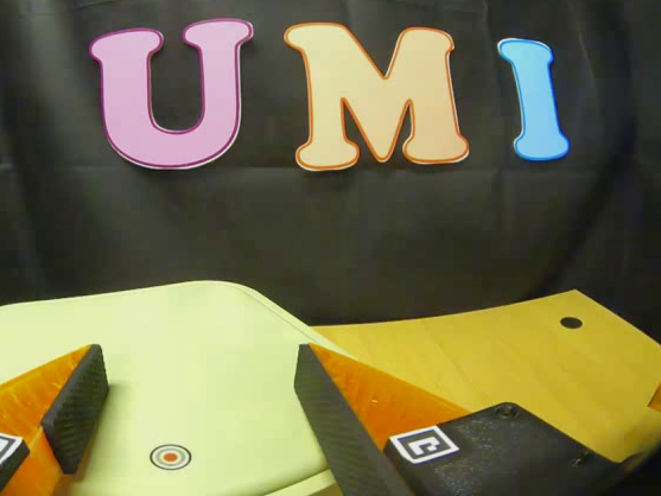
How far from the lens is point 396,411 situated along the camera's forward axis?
0.368ft

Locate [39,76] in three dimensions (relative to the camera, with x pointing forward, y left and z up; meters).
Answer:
(0.472, 0.526, 0.359)

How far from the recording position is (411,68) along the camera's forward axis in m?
0.625

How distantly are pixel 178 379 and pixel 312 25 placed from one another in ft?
2.173

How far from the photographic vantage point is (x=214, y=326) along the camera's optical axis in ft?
0.691

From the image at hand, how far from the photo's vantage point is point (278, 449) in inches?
5.11

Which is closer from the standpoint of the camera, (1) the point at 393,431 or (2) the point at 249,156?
(1) the point at 393,431

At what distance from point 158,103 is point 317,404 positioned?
613 mm

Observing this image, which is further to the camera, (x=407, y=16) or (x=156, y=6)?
(x=407, y=16)

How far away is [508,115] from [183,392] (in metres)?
0.783

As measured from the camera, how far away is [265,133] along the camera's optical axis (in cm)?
60.8

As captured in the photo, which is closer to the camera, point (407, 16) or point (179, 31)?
point (179, 31)

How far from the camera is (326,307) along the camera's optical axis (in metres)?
0.744

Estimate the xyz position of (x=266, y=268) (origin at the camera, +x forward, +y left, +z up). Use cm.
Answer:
(69.1, 11.7, -4.4)

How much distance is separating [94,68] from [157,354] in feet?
2.051

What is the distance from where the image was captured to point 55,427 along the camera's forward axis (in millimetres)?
76

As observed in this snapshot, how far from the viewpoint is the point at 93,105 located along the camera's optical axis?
0.519 metres

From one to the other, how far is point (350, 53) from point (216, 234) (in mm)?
448

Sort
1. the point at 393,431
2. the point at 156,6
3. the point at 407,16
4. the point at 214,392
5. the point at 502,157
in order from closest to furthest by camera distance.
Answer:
1. the point at 393,431
2. the point at 214,392
3. the point at 156,6
4. the point at 407,16
5. the point at 502,157

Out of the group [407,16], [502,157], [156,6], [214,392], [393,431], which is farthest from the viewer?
[502,157]

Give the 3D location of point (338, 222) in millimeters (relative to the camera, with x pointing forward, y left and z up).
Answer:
(689, -16, 52)

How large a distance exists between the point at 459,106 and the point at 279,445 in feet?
2.343

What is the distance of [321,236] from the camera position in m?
0.692
